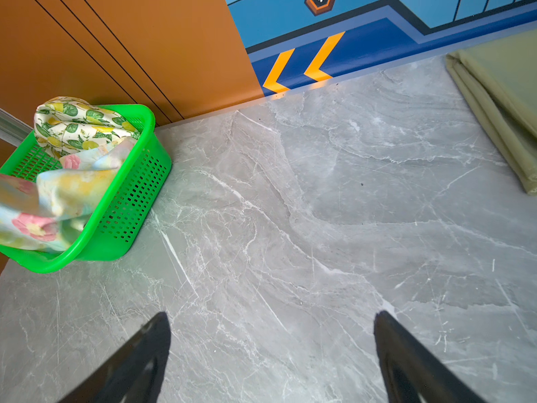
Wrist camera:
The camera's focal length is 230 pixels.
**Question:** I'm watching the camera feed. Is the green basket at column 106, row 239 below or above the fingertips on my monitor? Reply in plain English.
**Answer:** The green basket at column 106, row 239 appears above the fingertips in the photo.

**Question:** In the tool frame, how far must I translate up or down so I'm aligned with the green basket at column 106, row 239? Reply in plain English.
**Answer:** The TCP, moving up or down in the gripper frame to center on the green basket at column 106, row 239, needs to go 118mm down.

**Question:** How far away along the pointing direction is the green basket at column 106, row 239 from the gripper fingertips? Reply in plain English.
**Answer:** For the fingertips to be even with the green basket at column 106, row 239, the arm must advance 208mm.

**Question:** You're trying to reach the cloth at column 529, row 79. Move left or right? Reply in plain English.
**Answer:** To bring the tool in line with the cloth at column 529, row 79, nudge it right.

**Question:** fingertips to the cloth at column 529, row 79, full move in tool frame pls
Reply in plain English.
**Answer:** In the end effector's own frame, reaching the cloth at column 529, row 79 takes a move of 299mm right, 78mm up and 223mm forward.

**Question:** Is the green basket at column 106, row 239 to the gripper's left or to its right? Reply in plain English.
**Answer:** From the hand's current position, the green basket at column 106, row 239 is to the left.

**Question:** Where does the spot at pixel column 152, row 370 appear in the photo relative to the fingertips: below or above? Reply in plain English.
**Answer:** The spot at pixel column 152, row 370 appears below the fingertips in the photo.

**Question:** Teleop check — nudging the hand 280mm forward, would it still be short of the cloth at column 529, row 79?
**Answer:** No.

